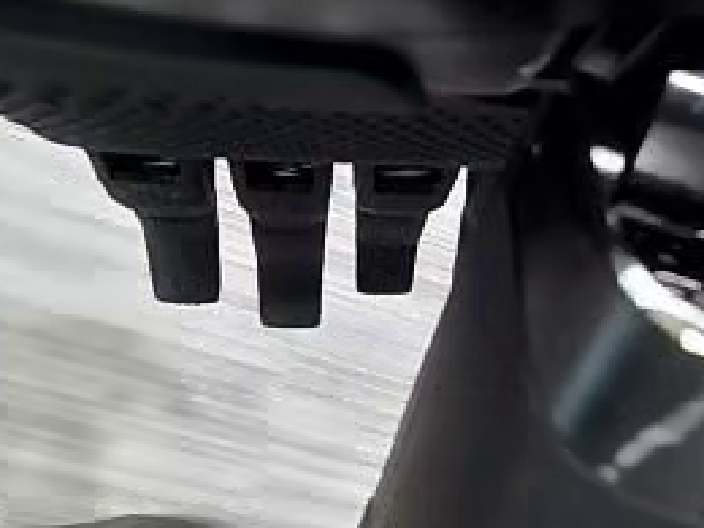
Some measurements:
What's the depth of pixel (150, 185) in this frame? (Unit: inches) Number only.
Answer: 4.5
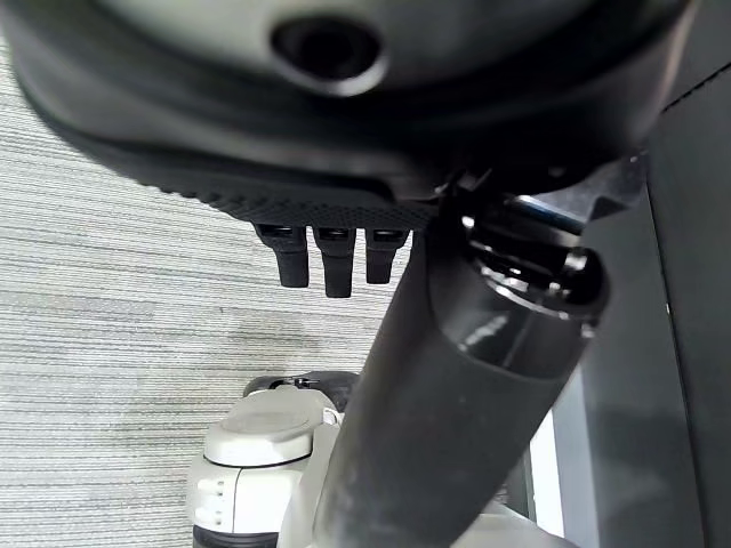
What's the depth of pixel (342, 474) in this frame? (Unit: inches) Number only.
Answer: 4.0
